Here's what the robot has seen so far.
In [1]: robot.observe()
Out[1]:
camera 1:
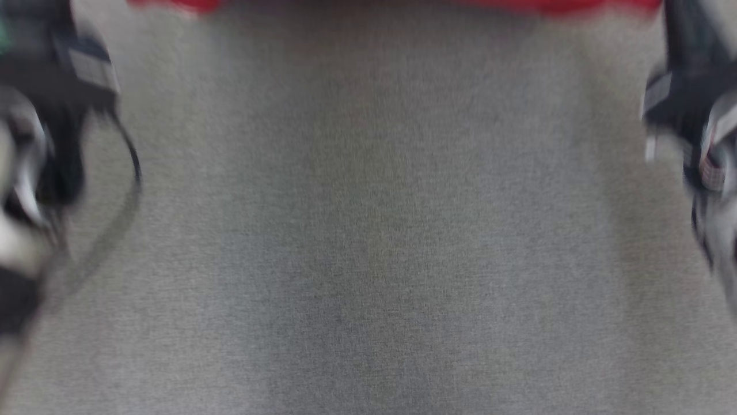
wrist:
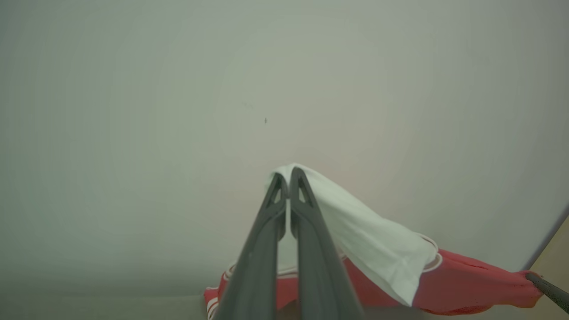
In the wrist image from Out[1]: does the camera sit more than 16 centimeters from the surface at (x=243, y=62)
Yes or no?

Yes.

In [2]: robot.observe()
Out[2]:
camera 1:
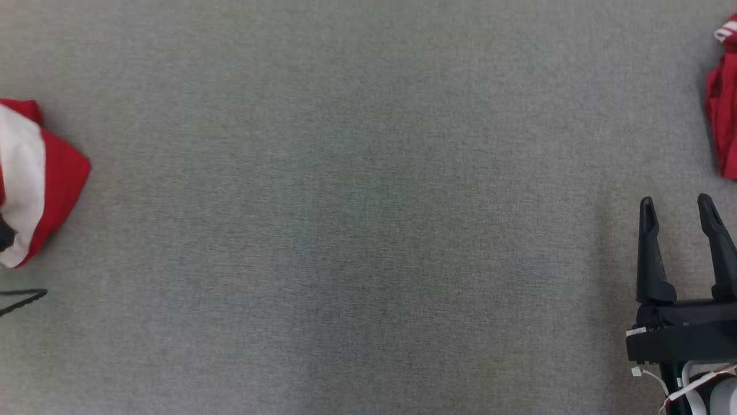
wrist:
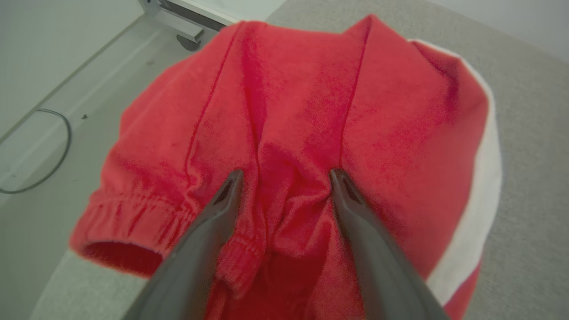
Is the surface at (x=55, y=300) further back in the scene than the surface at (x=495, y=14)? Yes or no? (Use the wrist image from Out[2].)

No.

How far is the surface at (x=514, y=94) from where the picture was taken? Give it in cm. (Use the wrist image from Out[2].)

18.3 centimeters.

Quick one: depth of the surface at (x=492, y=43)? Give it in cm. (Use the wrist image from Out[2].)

21.4 centimeters.

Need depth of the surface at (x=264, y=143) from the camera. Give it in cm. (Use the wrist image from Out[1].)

38.7 centimeters.

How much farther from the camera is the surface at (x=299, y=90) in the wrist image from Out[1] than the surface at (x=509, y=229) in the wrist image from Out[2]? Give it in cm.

24.4 centimeters.

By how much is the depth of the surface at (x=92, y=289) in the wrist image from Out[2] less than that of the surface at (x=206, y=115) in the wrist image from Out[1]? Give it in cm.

21.5 centimeters.

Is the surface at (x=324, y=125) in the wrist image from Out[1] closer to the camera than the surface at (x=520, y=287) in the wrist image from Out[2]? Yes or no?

No.

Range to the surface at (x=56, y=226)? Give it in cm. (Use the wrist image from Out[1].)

32.9 centimeters.

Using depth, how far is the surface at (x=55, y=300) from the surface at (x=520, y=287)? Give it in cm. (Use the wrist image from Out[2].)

28.9 centimeters.

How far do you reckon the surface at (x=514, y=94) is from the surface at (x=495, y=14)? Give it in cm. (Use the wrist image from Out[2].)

21.4 centimeters.

